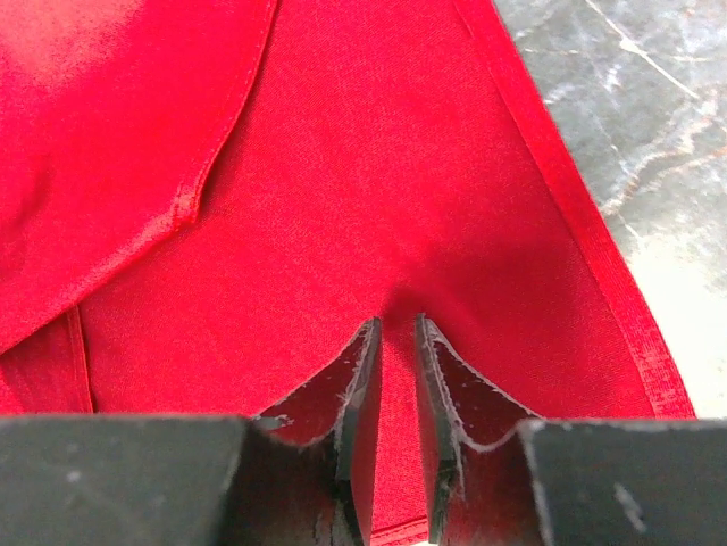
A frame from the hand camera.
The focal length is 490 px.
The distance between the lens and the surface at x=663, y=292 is 12.3 centimetres.
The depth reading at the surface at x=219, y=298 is 18.2 centimetres.
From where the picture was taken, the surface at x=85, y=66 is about 17.4 centimetres away.
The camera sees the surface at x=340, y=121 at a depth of 14.9 centimetres.
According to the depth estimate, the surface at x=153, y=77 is 16.7 centimetres from the camera.
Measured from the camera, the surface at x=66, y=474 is 3.4 centimetres away.
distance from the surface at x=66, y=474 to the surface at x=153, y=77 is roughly 16.1 centimetres
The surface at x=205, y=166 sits 16.9 centimetres from the camera.
